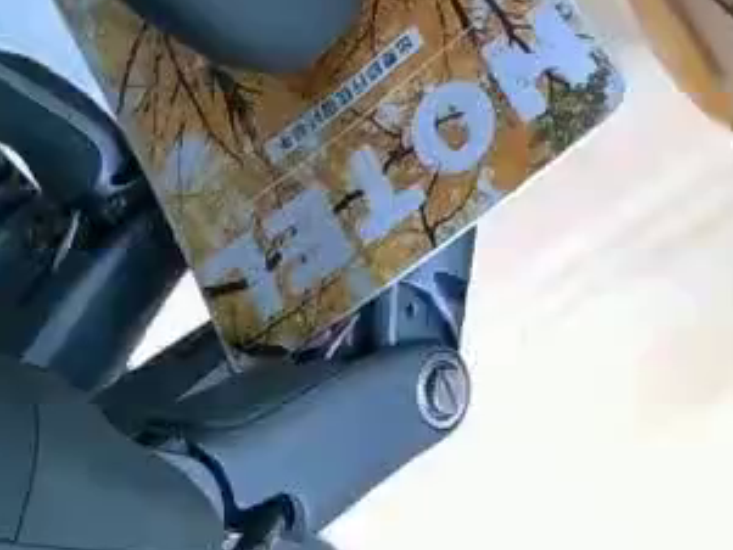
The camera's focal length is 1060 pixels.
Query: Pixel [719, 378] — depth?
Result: ~33.8 cm
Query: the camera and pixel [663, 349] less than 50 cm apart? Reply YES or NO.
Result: YES
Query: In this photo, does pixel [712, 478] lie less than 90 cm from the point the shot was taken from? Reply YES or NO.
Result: YES
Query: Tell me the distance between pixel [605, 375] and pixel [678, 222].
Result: ~5.6 cm
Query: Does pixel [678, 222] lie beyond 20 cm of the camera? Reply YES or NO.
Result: YES
